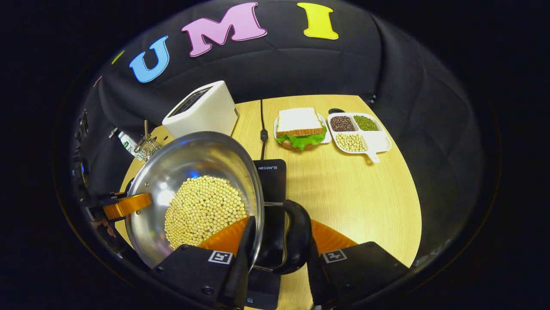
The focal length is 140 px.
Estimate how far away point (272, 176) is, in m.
0.236
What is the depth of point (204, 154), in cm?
20.6
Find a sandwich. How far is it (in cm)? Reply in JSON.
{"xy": [300, 128], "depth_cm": 29.2}
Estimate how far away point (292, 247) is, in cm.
8.4
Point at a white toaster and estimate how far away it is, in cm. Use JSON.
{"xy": [205, 112], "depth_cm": 27.4}
